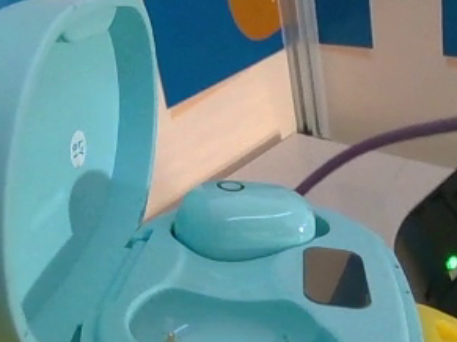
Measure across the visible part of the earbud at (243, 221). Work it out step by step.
Real span ≈ 2.1 cm
Endpoints: (175, 221), (314, 221)
Span in pixels = 314 - 175 = 139 px
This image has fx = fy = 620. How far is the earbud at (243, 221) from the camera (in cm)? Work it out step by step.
Distance = focal length · real span / span in pixels = 620 · 2.1 / 139 = 9.4 cm
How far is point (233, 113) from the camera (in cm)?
91.6
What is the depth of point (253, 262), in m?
0.083
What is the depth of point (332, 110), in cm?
101.7
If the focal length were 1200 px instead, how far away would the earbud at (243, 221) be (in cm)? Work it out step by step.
Distance = focal length · real span / span in pixels = 1200 · 2.1 / 139 = 18.1 cm
